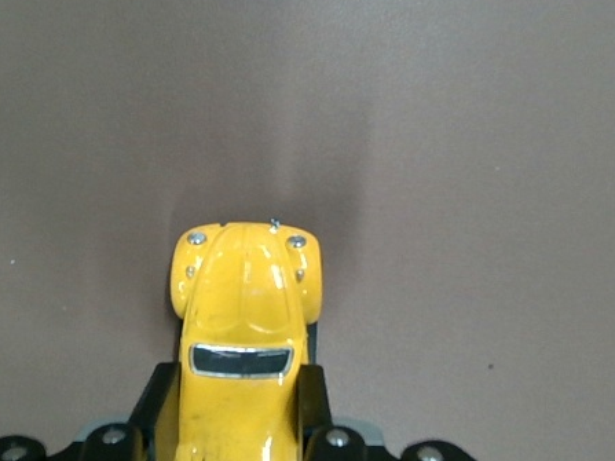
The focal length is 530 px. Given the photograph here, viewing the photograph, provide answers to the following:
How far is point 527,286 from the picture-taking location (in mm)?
190

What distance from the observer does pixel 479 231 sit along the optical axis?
18.6 centimetres

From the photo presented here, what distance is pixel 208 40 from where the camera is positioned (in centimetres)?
17.0

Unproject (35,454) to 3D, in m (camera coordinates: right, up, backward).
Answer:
(-0.057, -0.047, -0.109)

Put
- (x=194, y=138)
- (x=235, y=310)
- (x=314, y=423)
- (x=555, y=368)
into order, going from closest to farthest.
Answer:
(x=314, y=423), (x=235, y=310), (x=194, y=138), (x=555, y=368)

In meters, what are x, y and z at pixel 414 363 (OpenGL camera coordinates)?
(0.037, -0.046, -0.188)

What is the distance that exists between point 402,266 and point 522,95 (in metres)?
0.071

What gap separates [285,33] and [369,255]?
0.260 feet

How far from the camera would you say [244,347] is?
15.0 centimetres

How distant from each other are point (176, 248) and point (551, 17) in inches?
5.80

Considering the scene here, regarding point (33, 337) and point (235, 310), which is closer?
point (235, 310)

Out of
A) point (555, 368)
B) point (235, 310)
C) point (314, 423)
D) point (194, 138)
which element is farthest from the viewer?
point (555, 368)

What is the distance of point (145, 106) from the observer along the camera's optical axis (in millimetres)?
170

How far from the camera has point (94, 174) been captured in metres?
0.171

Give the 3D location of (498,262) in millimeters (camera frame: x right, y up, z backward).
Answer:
(66, -11, -188)

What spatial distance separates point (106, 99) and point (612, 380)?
200mm

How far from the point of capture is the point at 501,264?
0.618ft

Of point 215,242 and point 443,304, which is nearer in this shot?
point 215,242

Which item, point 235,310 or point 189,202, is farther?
point 189,202

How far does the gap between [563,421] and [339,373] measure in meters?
0.082

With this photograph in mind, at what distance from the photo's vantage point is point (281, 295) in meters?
0.154

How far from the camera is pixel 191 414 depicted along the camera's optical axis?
0.147 m

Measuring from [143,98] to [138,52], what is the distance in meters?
0.015
